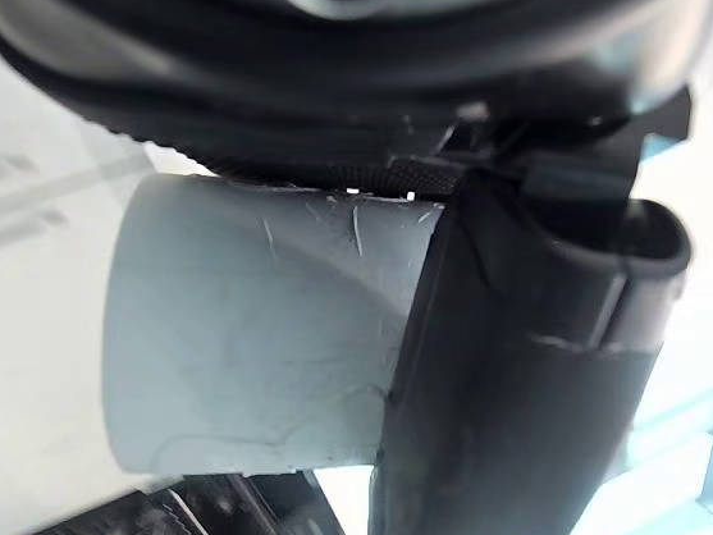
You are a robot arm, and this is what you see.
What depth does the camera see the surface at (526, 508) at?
In camera coordinates, the surface at (526, 508) has a depth of 5.8cm.
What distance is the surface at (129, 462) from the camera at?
In this image, the depth of the surface at (129, 462) is roughly 8.2cm.
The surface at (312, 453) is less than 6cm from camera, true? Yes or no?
no
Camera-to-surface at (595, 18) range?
The estimated depth of the surface at (595, 18) from the camera is 4.1cm.
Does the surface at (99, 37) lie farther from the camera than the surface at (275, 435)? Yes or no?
no
